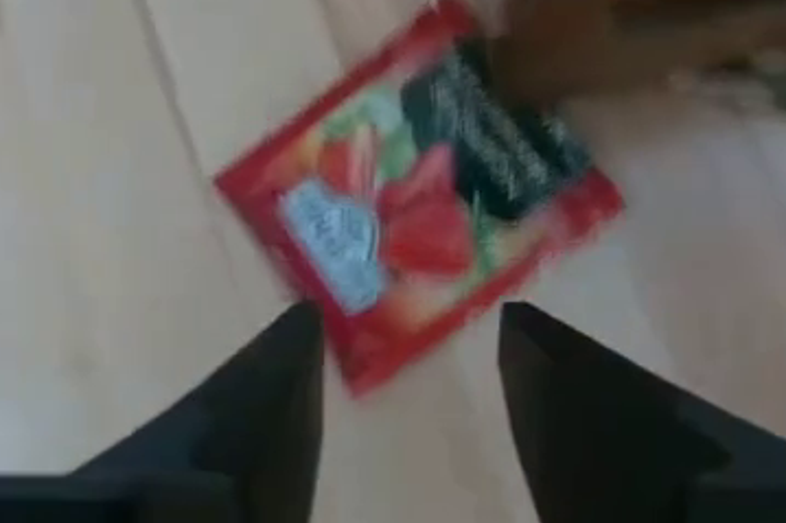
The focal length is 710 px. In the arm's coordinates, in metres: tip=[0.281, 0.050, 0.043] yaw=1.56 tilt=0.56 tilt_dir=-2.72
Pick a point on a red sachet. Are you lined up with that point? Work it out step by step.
Red sachet: pixel (419, 198)
Spot straight below the gripper: (450, 317)
Offset right in the image ≈ -0.007 m
Offset up in the image ≈ 0.028 m
Image right, in the arm's axes = (cos(yaw), sin(yaw)) = (cos(1.56), sin(1.56)) = (0.011, 1.000)
Image up, in the arm's axes = (-sin(yaw), cos(yaw)) = (-1.000, 0.011)
Move = offset right * image right + offset up * image up = -0.007 * (0.011, 1.000) + 0.028 * (-1.000, 0.011) = (-0.028, -0.007) m
New position = tip + move = (0.281, 0.050) + (-0.028, -0.007) = (0.253, 0.043) m
Distance to move = sqrt((-0.028)^2 + (-0.007)^2) = 0.029 m
Lined up (within 0.02 m)? 0.029 >= 0.02, so no
